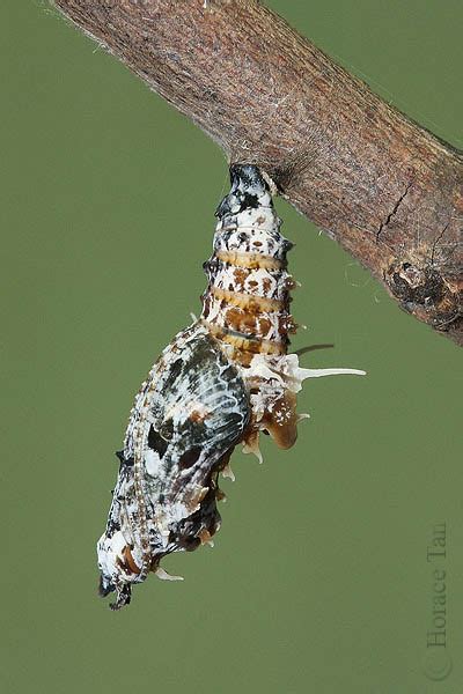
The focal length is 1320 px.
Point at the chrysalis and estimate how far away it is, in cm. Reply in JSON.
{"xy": [208, 395], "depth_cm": 5.8}
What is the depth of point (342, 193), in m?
0.05
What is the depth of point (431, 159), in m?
0.05
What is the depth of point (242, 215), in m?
0.06
